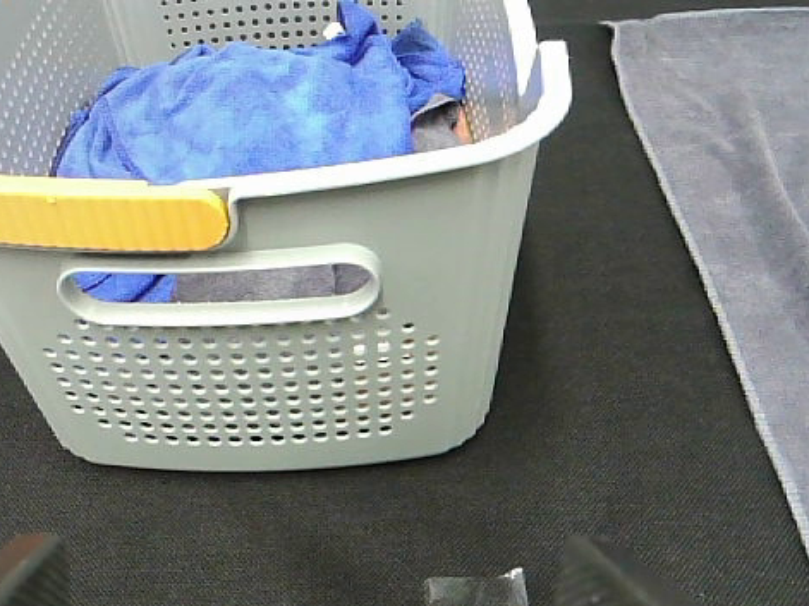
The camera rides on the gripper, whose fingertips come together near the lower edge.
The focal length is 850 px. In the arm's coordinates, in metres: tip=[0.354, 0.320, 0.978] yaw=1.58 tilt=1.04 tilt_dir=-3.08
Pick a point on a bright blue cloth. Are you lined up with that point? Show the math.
Bright blue cloth: at (251, 103)
Where the gripper would land if it went straight down: below the image
Error right in the image ≈ -0.047 m
Error up in the image ≈ 0.374 m
Image right, in the arm's axes = (cos(yaw), sin(yaw)) = (cos(1.58), sin(1.58)) = (-0.009, 1.000)
Image up, in the arm's axes = (-sin(yaw), cos(yaw)) = (-1.000, -0.009)
Move = error right × image right + error up × image up = -0.047 × (-0.009, 1.000) + 0.374 × (-1.000, -0.009) = (-0.374, -0.050) m
Target = tip + move = (0.354, 0.320) + (-0.374, -0.050) = (-0.020, 0.270) m
Length of the move = √((-0.374)² + (-0.050)²) = 0.377 m
Lined up (within 0.02 m)? 0.377 ≥ 0.02, so no
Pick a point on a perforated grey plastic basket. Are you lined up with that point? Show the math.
Perforated grey plastic basket: at (268, 380)
Where the gripper would land if it went straight down: below the image
Error right in the image ≈ -0.031 m
Error up in the image ≈ 0.174 m
Image right, in the arm's axes = (cos(yaw), sin(yaw)) = (cos(1.58), sin(1.58)) = (-0.009, 1.000)
Image up, in the arm's axes = (-sin(yaw), cos(yaw)) = (-1.000, -0.009)
Move = error right × image right + error up × image up = -0.031 × (-0.009, 1.000) + 0.174 × (-1.000, -0.009) = (-0.174, -0.033) m
Target = tip + move = (0.354, 0.320) + (-0.174, -0.033) = (0.180, 0.287) m
Length of the move = √((-0.174)² + (-0.033)²) = 0.177 m
Lined up (within 0.02 m)? 0.177 ≥ 0.02, so no
